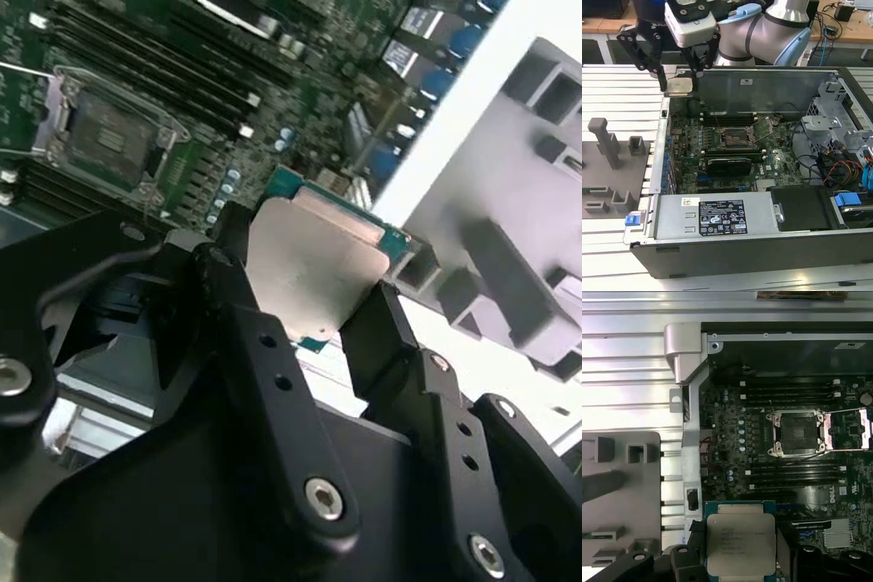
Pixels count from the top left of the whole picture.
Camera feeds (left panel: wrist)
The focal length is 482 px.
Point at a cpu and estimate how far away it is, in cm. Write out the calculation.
Location: (317, 274)
Endpoints: (249, 231), (364, 296)
Size in pixels = √((364 − 249)² + (296 − 231)²) = 132 px
Real size ≈ 4.1 cm
Depth = focal length × real size / size in pixels = 482 × 4.1 / 132 = 15.0 cm
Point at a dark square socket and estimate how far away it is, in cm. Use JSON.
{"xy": [105, 127], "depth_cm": 34.9}
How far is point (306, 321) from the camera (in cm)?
15.4
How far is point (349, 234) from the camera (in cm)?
13.7
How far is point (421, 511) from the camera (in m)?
0.08
